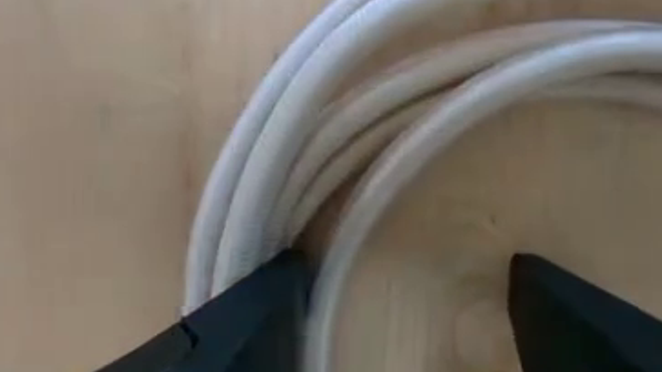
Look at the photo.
How far away does point (x=378, y=212) sit from the point where this was shot? I need it in metres. Format: JSON
Answer: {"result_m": 0.102}
Work out how far point (x=427, y=371) is from the camera's viewpoint. I need it in metres. Format: JSON
Answer: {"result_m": 0.116}
Camera-to-point (x=225, y=340) range? I need it in metres. Format: JSON
Answer: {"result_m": 0.070}
